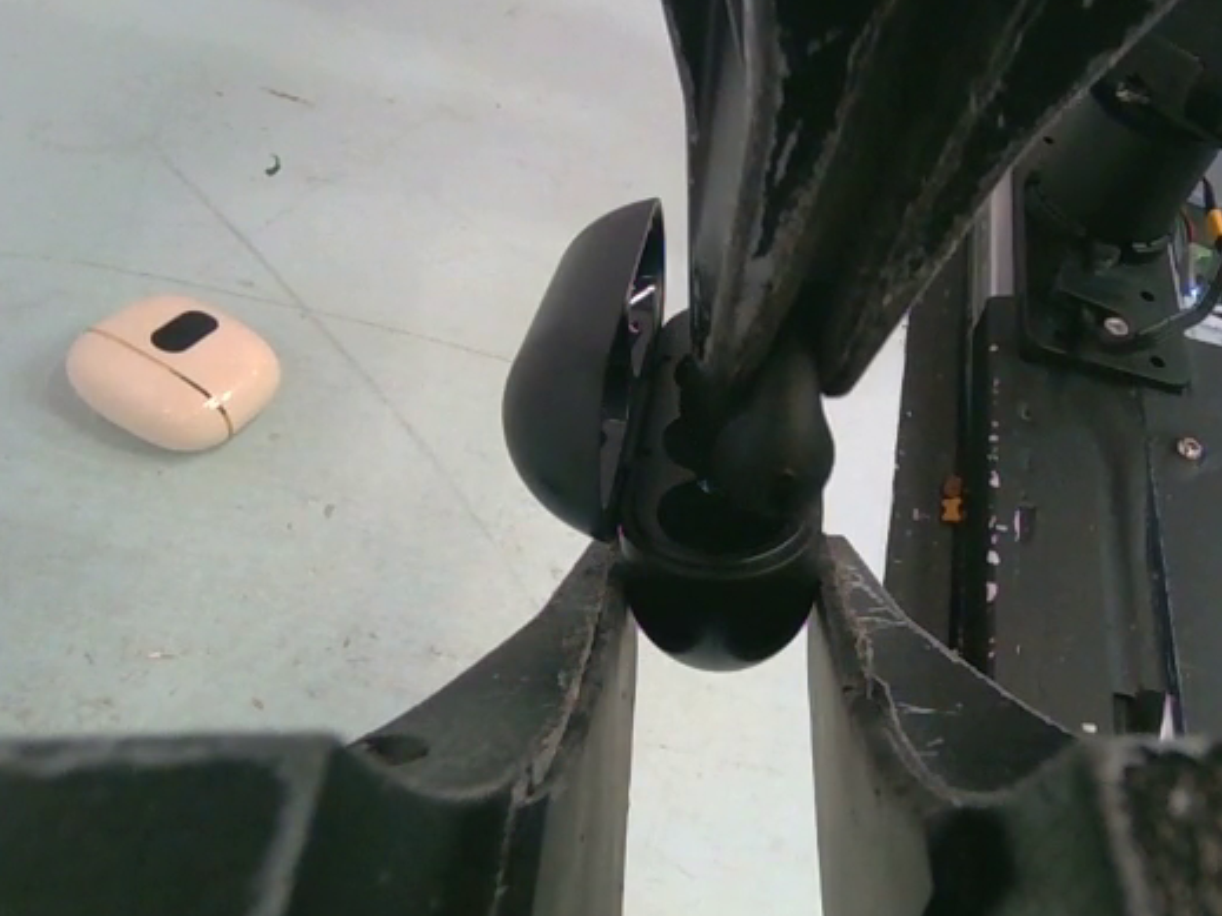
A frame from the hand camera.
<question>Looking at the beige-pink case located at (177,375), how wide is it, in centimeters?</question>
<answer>5.1 cm</answer>
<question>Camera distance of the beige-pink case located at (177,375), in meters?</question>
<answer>0.286 m</answer>
